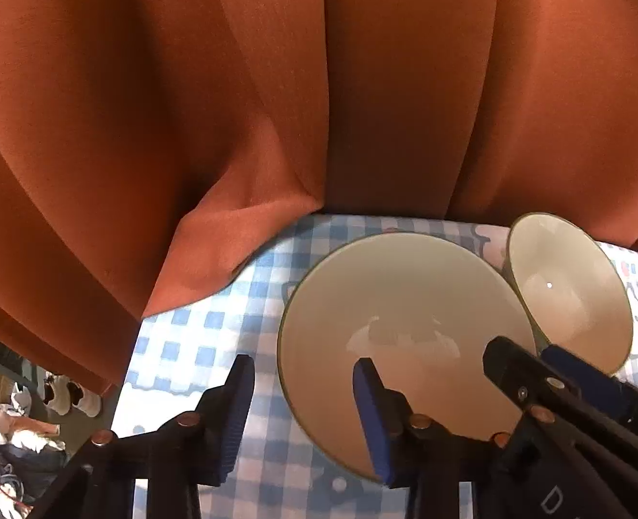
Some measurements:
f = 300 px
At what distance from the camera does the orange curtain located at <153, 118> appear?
210 mm.
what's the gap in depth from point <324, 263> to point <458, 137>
38 mm.
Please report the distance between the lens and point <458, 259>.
150 mm.
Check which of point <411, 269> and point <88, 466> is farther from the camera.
Point <411, 269>.
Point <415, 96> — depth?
155 mm.
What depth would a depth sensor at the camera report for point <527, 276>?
177 mm.
